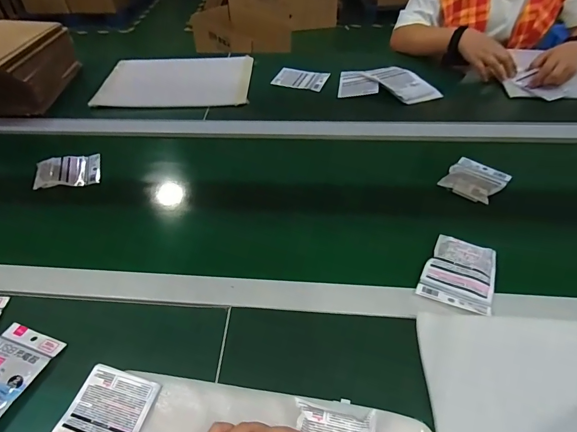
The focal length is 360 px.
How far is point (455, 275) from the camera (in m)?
0.532
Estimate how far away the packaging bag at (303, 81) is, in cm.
98.7
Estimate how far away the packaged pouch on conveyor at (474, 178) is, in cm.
68.7
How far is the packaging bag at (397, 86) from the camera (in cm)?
91.3
